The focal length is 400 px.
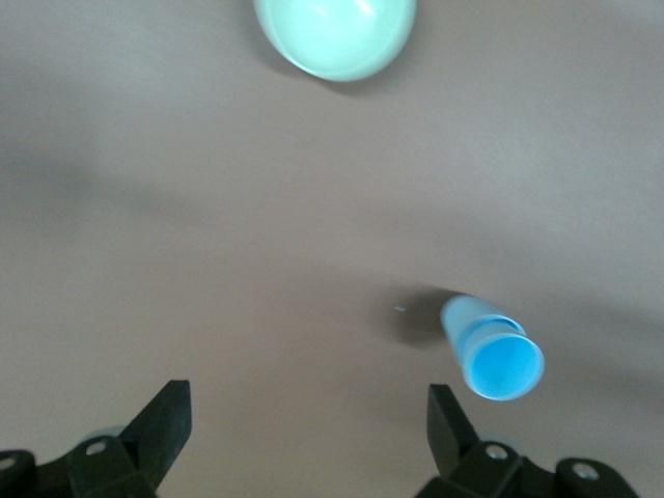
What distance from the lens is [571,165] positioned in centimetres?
46.4

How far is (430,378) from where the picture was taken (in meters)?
0.539

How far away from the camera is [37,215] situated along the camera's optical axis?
444 mm

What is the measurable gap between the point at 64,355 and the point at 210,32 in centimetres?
41.9

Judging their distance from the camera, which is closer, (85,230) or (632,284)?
(85,230)

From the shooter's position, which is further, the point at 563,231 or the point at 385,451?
the point at 385,451

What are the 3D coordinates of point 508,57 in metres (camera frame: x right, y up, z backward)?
(0.185, 0.209, -0.425)

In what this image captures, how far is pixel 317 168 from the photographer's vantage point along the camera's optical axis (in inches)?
17.63

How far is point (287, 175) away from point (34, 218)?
286 millimetres

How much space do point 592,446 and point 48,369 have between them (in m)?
0.762

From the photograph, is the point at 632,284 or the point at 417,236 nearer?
the point at 417,236

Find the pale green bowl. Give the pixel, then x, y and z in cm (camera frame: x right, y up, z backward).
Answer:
(334, 31), at (-0.1, 22.1, -39.8)

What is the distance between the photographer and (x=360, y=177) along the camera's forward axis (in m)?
0.454

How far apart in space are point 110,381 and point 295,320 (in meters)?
0.252

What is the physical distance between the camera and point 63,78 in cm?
40.6

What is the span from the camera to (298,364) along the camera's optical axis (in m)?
0.521

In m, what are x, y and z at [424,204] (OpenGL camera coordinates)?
(0.104, 0.056, -0.467)

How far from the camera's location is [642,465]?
60.8 cm
